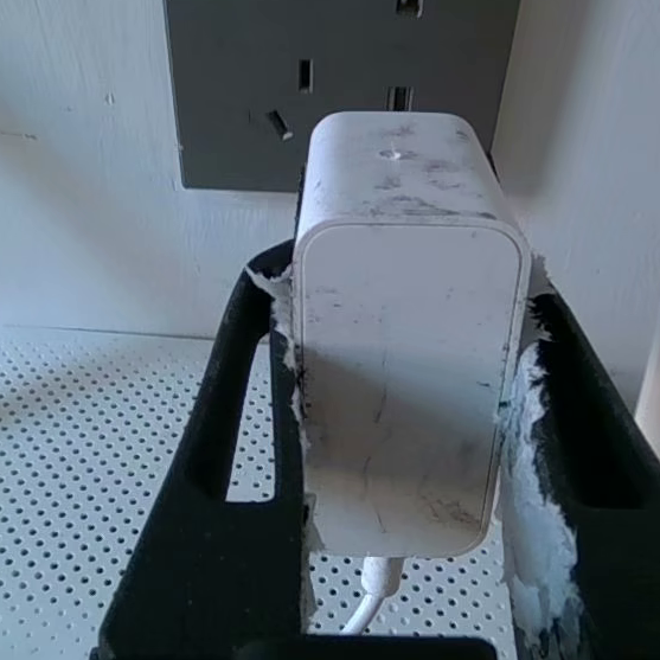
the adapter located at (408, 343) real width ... 29 mm
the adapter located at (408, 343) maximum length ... 70 mm
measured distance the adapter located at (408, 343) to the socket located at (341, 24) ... 127 mm
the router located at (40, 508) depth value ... 234 mm
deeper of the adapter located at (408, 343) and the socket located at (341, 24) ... the socket
